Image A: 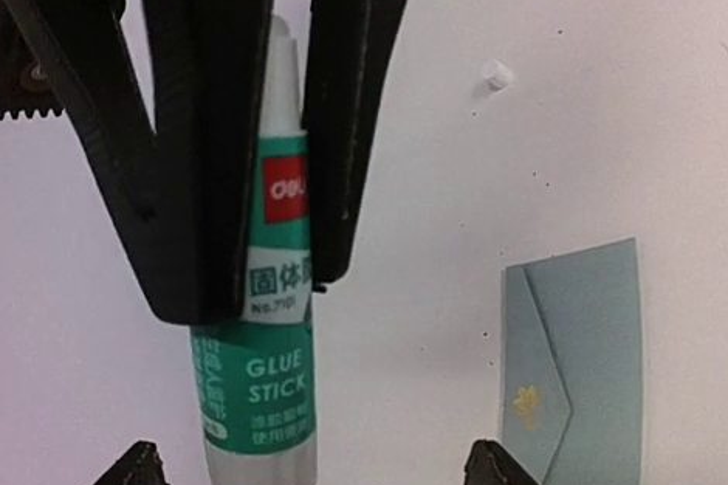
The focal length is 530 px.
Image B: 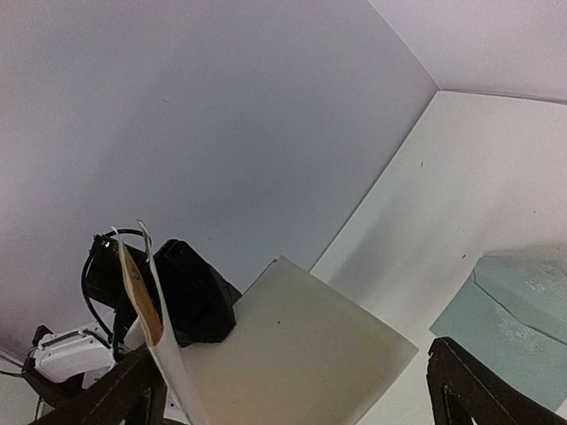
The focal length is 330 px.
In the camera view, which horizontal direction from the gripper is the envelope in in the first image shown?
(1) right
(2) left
1
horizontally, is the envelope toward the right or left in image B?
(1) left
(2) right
2
